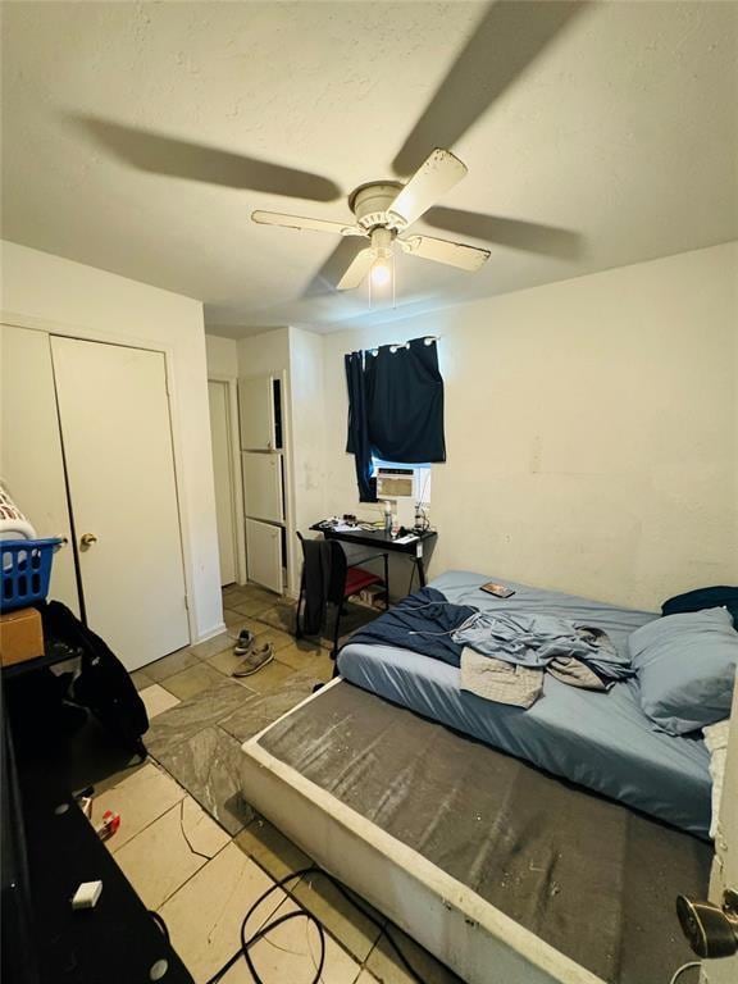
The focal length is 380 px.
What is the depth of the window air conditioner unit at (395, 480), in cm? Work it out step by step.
Edges: (376, 482), (414, 482)
True span ≈ 34.0 cm
Span in the image = 414 − 376 = 38 px
Distance = focal length × true span / span in the image = 380 × 34.0 / 38 = 340.0 cm
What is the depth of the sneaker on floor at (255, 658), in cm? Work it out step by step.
Edges: (233, 676), (272, 647)
True span ≈ 33.5 cm
Span in the image = √((272 − 233)² + (676 − 647)²) = 49 px
Distance = focal length × true span / span in the image = 380 × 33.5 / 49 = 259.8 cm
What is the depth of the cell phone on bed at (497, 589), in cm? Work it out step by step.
Edges: (482, 585), (512, 596)
True span ≈ 21.8 cm
Span in the image = √((512 − 482)² + (596 − 585)²) = 32 px
Distance = focal length × true span / span in the image = 380 × 21.8 / 32 = 258.9 cm
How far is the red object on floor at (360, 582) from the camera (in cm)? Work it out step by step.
Edges: (345, 582), (382, 582)
True span ≈ 30.2 cm
Span in the image = 382 − 345 = 37 px
Distance = focal length × true span / span in the image = 380 × 30.2 / 37 = 310.2 cm
